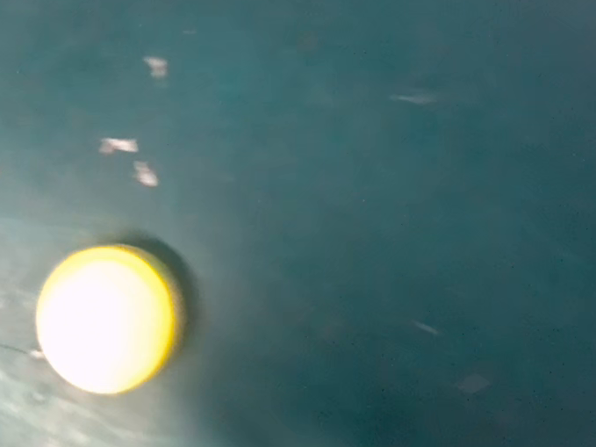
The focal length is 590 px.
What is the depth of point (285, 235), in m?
0.149
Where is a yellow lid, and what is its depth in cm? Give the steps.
Position in the image: (107, 320)
Edge pixels: (70, 254), (146, 381)
Span in the image = √((146 − 70)² + (381 − 254)²) = 148 px
Actual span ≈ 3.4 cm
Depth = focal length × actual span / span in the image = 590 × 3.4 / 148 = 13.6 cm
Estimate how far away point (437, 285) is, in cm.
14.4
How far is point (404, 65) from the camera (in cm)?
14.8
